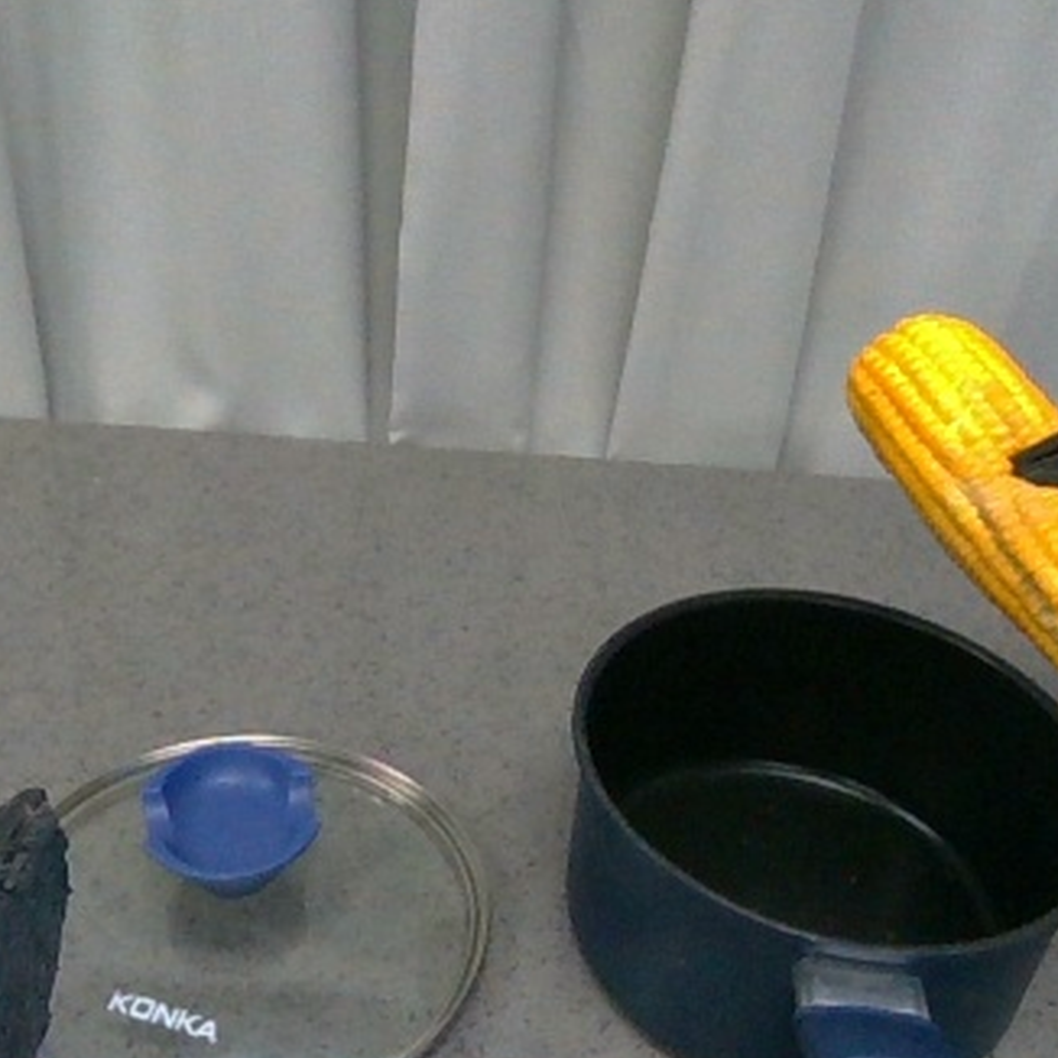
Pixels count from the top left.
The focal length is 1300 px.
the lid knob width (real) (centimeters):
5.3
camera-nearest of the pot at column 842, row 832 and the lid knob:
lid knob
